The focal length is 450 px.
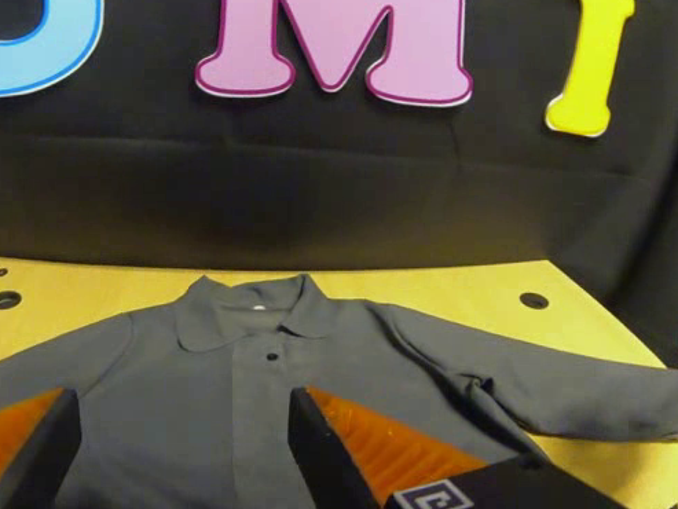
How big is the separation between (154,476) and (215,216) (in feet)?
1.340

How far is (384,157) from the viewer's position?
0.587m

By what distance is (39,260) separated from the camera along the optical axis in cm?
59.1

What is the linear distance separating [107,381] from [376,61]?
521 mm

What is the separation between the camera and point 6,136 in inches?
17.13

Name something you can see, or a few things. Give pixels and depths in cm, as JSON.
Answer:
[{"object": "yellow table", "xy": [79, 293], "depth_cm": 54.5}, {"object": "dark grey long-sleeved collared shirt", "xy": [204, 410], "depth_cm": 40.3}]

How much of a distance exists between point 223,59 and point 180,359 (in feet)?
1.306

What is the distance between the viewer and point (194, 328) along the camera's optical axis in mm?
521

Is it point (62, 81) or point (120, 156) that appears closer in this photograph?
point (62, 81)

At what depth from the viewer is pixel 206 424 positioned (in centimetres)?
38.6

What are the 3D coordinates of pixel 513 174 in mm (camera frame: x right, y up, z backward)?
(286, 129, -655)

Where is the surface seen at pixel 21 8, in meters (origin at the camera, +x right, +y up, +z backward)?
(-0.345, 0.325, -0.333)

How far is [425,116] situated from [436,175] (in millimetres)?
106

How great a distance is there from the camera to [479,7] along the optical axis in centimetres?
46.5

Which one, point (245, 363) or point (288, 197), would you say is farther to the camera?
point (288, 197)

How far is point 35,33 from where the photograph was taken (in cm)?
35.7

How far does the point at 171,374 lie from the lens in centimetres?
44.3

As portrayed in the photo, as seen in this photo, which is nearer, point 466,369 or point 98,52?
point 98,52
